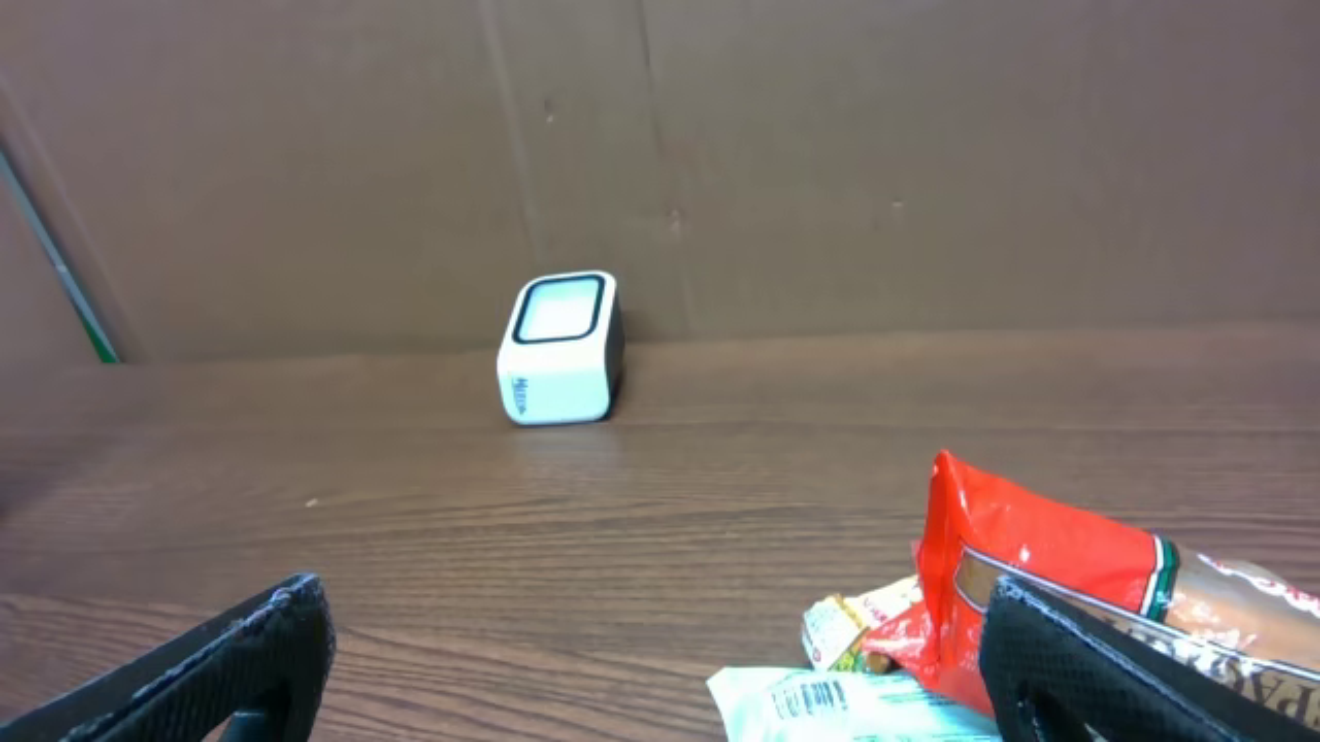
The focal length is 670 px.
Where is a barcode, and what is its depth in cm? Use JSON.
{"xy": [809, 699], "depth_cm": 21.4}
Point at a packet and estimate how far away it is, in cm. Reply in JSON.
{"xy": [1203, 606], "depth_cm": 17.8}
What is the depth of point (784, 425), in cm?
48.8
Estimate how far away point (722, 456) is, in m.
0.47
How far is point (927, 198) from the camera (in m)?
0.55
